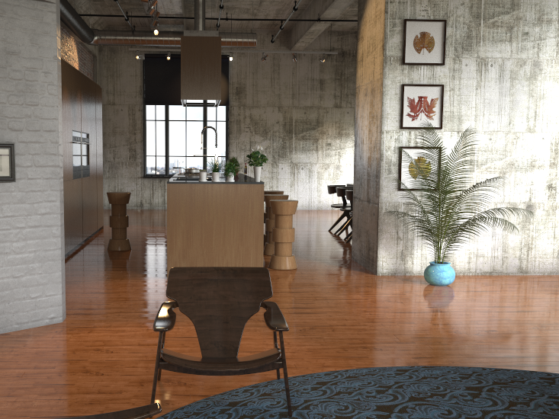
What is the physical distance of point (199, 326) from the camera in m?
4.60

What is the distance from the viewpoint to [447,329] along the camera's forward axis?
637 centimetres

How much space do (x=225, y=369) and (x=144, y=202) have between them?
16319 mm

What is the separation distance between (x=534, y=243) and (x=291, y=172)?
37.2ft

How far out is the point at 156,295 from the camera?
24.9 ft

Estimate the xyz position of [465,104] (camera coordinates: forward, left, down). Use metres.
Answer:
(9.16, -2.45, -1.38)

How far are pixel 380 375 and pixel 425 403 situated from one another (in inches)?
23.2

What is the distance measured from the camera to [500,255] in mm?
9395

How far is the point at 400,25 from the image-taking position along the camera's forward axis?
29.5 ft

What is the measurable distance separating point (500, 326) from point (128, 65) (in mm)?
15310

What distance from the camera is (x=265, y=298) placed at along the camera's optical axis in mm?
4716

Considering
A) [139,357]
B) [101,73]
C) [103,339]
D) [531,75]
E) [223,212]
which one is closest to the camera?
[139,357]

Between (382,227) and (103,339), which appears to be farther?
(382,227)

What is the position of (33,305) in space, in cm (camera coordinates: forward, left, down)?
(606, 225, 89)

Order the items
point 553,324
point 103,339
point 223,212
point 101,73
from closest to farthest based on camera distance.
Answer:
1. point 103,339
2. point 553,324
3. point 223,212
4. point 101,73

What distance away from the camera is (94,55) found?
18.6 meters

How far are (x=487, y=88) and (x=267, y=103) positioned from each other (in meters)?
11.3

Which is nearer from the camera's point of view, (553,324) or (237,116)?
(553,324)

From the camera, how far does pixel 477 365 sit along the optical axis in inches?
208

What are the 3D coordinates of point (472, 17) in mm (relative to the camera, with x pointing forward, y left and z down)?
(9083, -2510, -2502)

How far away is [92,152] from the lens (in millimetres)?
12882

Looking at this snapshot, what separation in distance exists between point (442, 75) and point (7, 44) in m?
5.61

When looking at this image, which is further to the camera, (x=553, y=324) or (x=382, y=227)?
(x=382, y=227)
